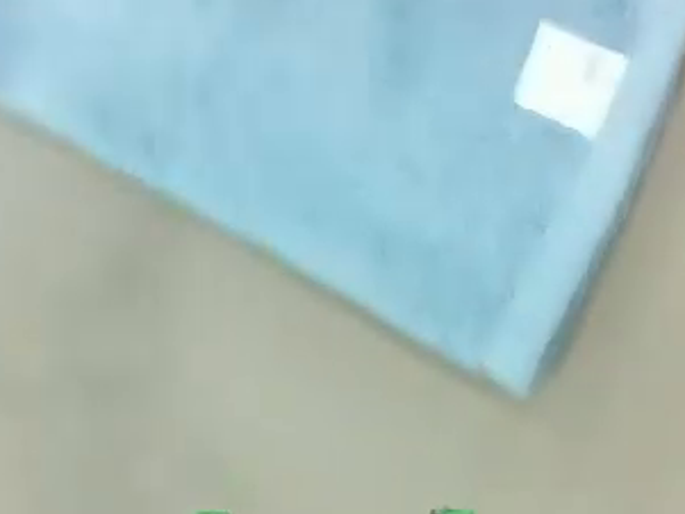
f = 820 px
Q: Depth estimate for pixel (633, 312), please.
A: 29.4 centimetres
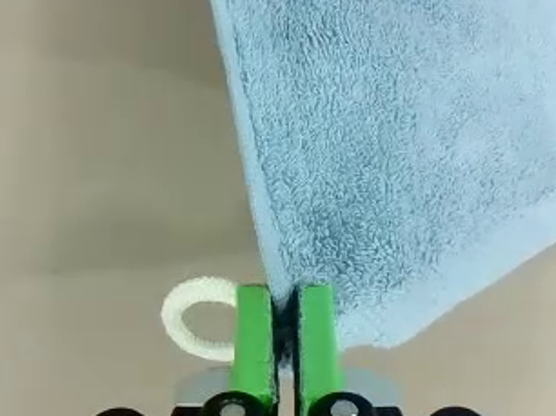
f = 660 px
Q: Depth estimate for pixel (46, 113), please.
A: 21.6 centimetres
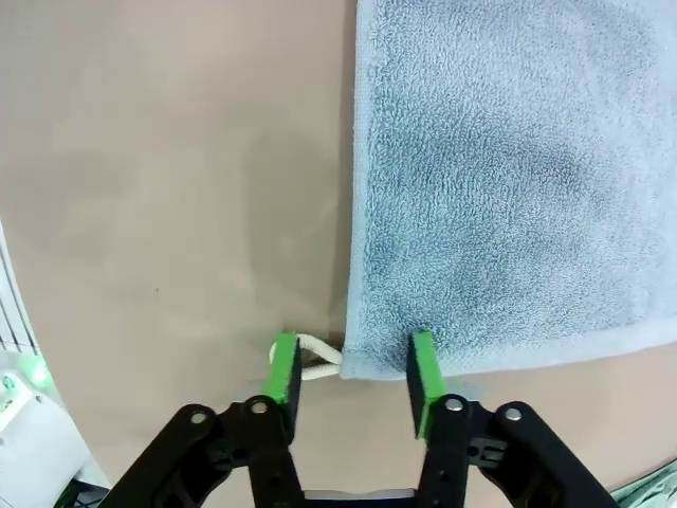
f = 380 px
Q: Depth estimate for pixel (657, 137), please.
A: 12.6 centimetres
